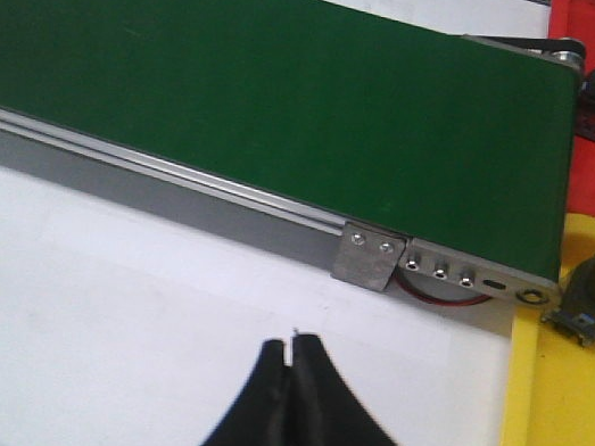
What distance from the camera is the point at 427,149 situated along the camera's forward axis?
12.41 inches

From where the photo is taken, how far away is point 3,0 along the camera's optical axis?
1.139 feet

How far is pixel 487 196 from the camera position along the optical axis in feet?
0.995

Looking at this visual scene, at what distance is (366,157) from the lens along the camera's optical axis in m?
0.310

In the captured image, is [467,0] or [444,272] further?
[467,0]

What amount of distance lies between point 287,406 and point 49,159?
0.344 meters

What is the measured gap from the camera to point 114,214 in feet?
1.188

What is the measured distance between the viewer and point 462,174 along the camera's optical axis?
0.309m

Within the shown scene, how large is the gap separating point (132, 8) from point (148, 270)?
16.3 cm

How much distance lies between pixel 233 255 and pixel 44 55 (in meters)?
0.162

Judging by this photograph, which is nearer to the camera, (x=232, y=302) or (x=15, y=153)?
(x=232, y=302)

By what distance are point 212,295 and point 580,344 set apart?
222 mm

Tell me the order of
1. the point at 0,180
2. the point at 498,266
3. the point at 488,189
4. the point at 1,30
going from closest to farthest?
the point at 498,266, the point at 488,189, the point at 1,30, the point at 0,180

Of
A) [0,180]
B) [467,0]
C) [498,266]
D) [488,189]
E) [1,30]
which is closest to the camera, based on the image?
[498,266]

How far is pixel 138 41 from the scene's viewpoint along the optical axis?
13.32 inches

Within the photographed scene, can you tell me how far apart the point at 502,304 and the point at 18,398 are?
285 mm

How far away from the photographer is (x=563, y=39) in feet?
1.189

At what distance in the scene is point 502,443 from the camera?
287 millimetres

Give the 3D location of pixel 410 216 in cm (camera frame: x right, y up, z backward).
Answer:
(5.9, 0.3, -29.4)

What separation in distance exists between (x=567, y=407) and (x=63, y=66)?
0.347 metres

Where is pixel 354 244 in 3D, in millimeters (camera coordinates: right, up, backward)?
(31, -11, -304)

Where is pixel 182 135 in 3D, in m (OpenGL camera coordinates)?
(-0.063, 0.048, -0.308)

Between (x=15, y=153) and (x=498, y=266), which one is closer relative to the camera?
(x=498, y=266)
